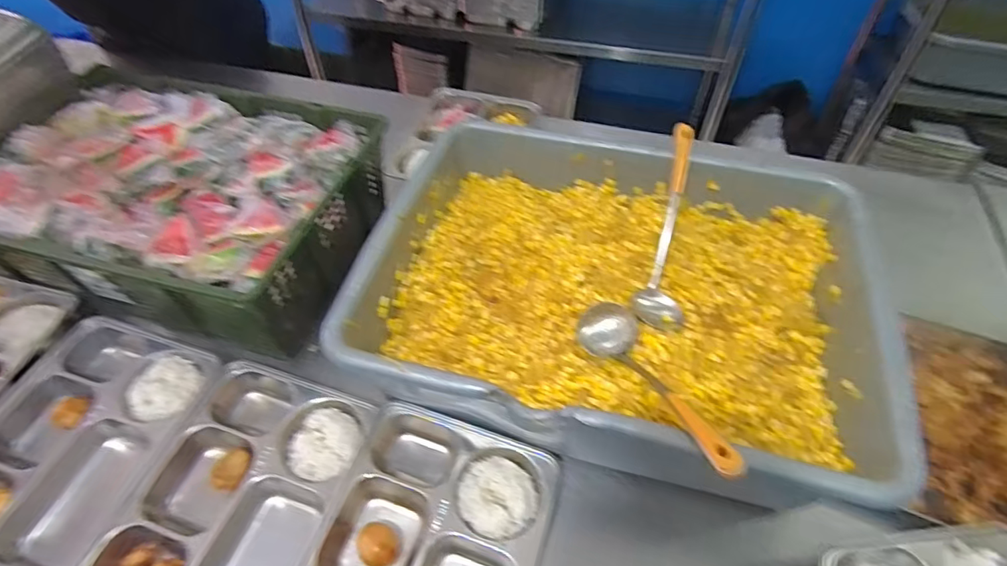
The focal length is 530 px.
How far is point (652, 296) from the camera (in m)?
0.690
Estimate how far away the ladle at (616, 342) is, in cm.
54.8
